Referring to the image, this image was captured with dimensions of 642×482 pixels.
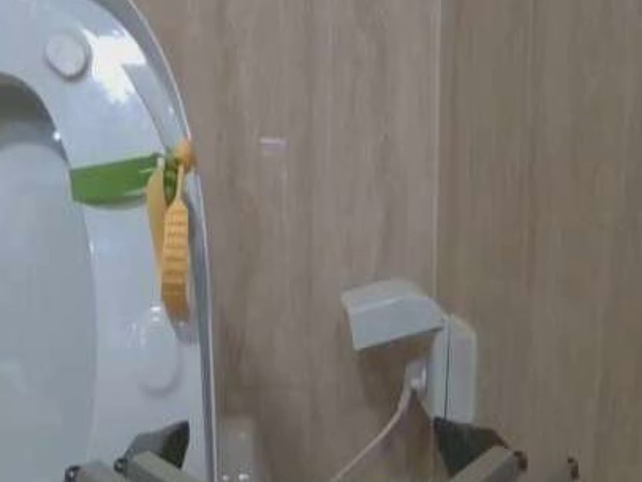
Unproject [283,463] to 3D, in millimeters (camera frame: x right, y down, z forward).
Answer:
(-48, 215, 647)

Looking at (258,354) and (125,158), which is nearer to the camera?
(125,158)

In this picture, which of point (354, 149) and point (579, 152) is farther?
point (354, 149)

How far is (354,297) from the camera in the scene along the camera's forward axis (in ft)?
1.968

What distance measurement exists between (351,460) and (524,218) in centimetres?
31.8

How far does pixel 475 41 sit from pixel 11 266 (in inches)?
19.50

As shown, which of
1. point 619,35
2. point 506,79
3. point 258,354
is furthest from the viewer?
point 258,354

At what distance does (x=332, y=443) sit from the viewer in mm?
649

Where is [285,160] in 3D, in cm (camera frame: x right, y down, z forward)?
(-4.6, -7.6, 65.6)

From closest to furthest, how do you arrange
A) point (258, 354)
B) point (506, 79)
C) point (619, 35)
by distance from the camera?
point (619, 35) < point (506, 79) < point (258, 354)

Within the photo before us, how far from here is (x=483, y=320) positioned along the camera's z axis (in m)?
0.556

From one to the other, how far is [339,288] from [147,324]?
33.6cm

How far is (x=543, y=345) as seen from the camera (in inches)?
17.73

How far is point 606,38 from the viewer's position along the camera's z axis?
14.85 inches

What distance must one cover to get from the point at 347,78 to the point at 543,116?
279 millimetres

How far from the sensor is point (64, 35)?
39.4cm

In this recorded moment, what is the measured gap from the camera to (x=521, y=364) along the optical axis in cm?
48.2

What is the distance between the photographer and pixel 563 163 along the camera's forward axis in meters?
0.425

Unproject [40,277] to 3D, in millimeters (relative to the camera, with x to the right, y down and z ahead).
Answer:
(-239, 23, 422)

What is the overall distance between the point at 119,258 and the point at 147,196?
40mm

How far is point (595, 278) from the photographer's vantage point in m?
0.387

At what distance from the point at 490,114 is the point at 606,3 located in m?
0.172

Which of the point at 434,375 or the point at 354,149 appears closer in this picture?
the point at 434,375
